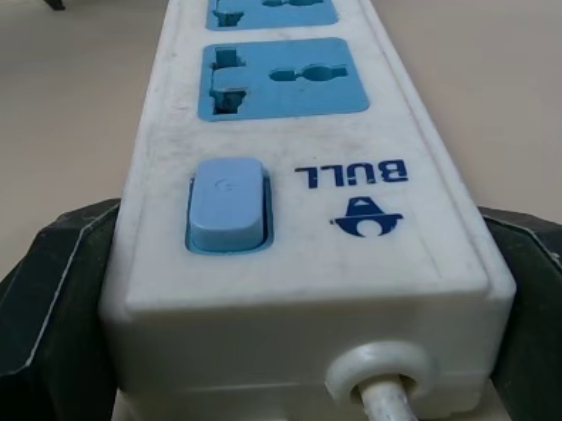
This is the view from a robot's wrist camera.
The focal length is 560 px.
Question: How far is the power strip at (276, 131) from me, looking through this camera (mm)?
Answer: 103 mm

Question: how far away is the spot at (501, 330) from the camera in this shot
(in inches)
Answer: 3.1 in

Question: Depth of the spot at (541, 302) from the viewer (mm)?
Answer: 73 mm

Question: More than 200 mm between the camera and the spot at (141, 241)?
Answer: no

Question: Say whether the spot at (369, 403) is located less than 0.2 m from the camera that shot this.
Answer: yes

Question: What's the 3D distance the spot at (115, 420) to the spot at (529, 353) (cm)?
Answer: 6.2 cm

